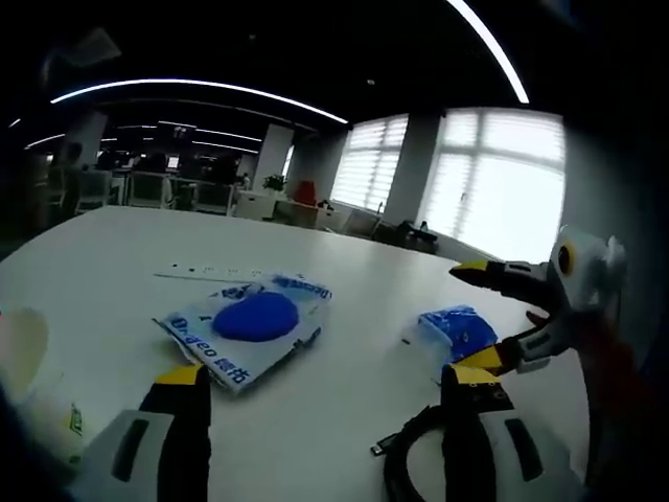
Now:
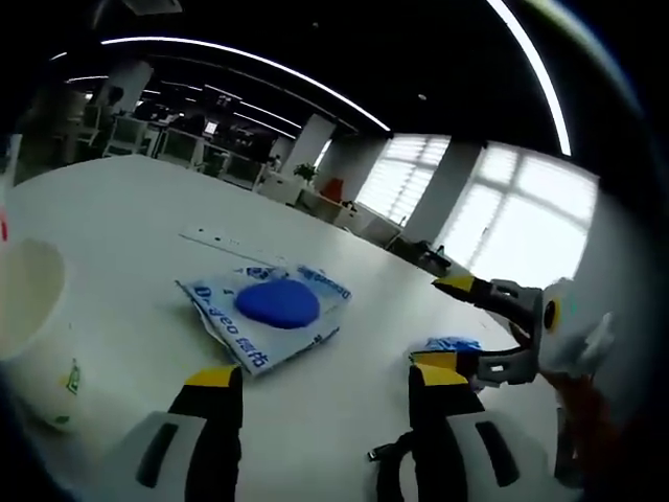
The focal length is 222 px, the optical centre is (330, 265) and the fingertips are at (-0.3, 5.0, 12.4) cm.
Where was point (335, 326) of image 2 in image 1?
[315, 328]
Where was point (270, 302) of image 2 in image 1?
[247, 319]
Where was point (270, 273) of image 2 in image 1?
[245, 291]
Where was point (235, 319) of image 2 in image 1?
[213, 342]
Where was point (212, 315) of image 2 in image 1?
[190, 343]
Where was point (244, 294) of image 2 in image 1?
[220, 316]
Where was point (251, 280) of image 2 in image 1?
[227, 302]
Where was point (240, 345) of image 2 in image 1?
[219, 366]
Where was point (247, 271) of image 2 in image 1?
[222, 294]
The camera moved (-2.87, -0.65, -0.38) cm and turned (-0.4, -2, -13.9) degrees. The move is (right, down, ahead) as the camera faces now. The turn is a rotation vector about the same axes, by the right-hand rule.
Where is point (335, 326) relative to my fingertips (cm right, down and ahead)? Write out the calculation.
In image 1: (315, 328)
Lens distortion: small
With the camera's turn undone = (315, 328) rotated by (0.4, 2, 13.9) degrees = (308, 322)
Parallax in x = 308 - 335 = -27 px
Pixels from centre = 308 - 330 = -22 px
Depth = (focal length * move right - pixels from centre * move ahead) / parallax = (222 * (-2.87) - (-22) * (-0.38)) / (-27) = (-637.14 - 8.36) / (-27) = -645.5 / (-27) = 23.9 cm
Right of the camera: about 0.5 cm
Down from the camera: about 6.8 cm
Offset = (right, down, depth) - fingertips = (0.5, 6.8, 23.9) - (-0.3, 5.0, 12.4) = (0.8, 1.8, 11.5) cm
Would the fingertips close on that exact spot? no
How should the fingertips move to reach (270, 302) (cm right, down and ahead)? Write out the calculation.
In image 1: (247, 319)
Lens distortion: too large to triangulate
Depth by eye: about 22.9 cm
Right of the camera: about -6.4 cm
Down from the camera: about 4.0 cm
Offset = (right, down, depth) - fingertips = (-6.4, 4.0, 22.9) - (-0.3, 5.0, 12.4) = (-6.1, -1.0, 10.5) cm
Would the fingertips close on that exact spot? no
